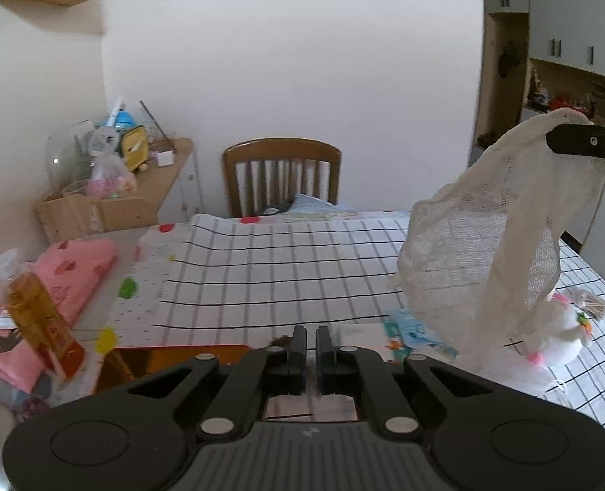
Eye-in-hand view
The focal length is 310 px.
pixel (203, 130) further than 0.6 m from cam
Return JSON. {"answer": true}
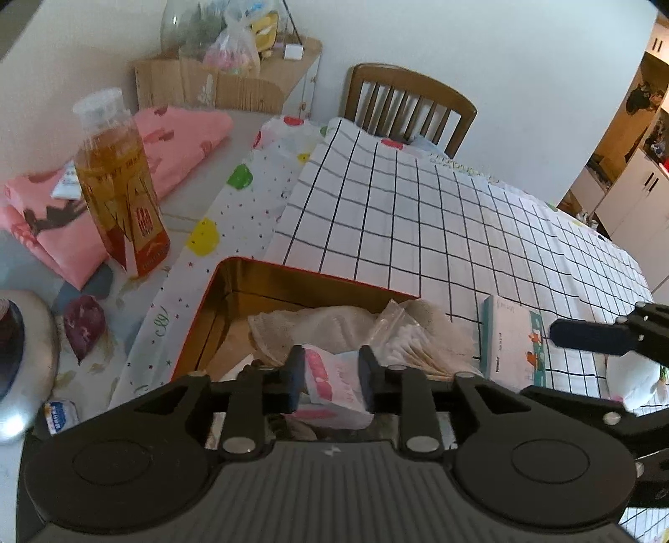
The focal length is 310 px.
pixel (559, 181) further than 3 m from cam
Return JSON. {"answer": false}
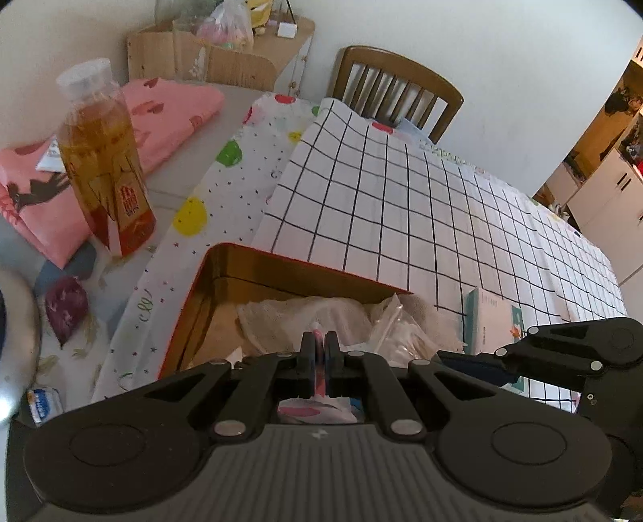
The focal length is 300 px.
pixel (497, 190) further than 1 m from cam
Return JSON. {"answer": false}
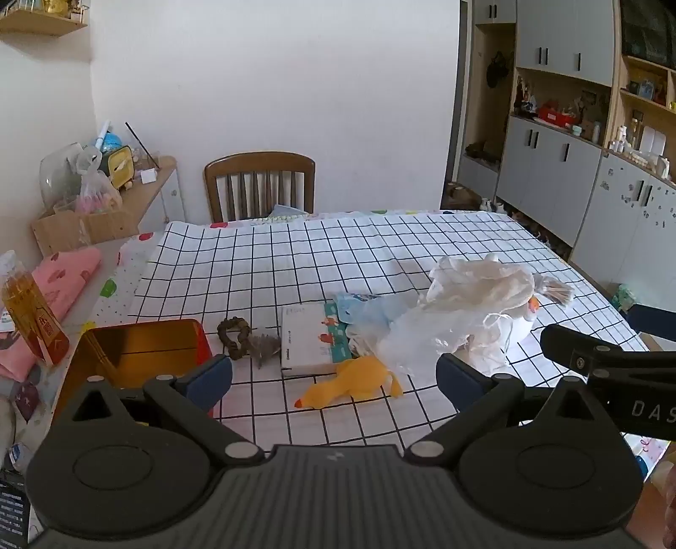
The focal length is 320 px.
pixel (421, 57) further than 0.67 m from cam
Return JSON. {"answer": true}
